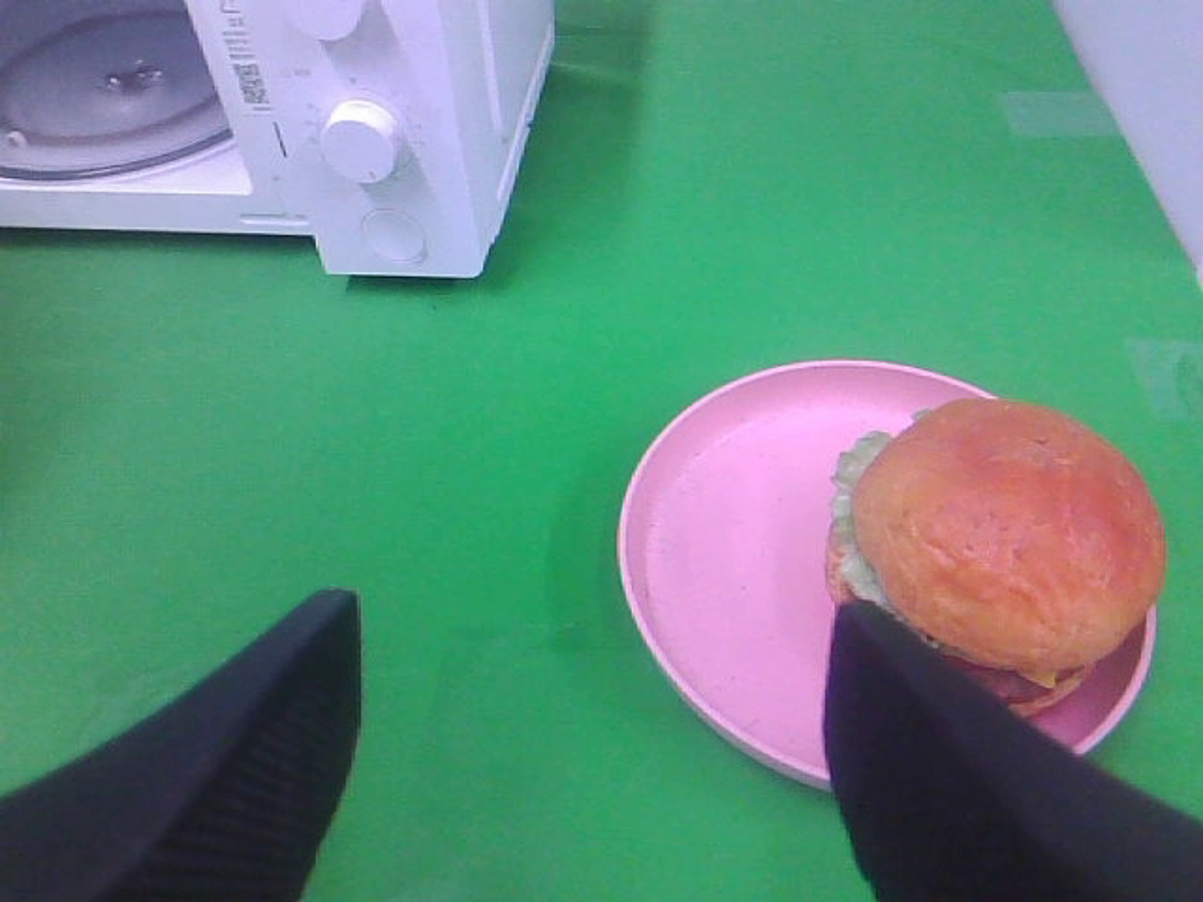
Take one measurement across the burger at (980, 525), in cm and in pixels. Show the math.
Real size ~ 11.6 cm
Endpoints: (852, 447), (1139, 622)
Apparent size = sqrt((1139 - 852)**2 + (622 - 447)**2) = 336 px
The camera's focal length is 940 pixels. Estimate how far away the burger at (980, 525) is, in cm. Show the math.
Depth = focal length * real size / apparent size = 940 * 11.6 / 336 = 32.5 cm
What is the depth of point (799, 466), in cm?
43.8
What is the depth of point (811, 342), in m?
0.500
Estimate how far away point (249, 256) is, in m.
0.568
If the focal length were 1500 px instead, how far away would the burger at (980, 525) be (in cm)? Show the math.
Depth = focal length * real size / apparent size = 1500 * 11.6 / 336 = 51.8 cm
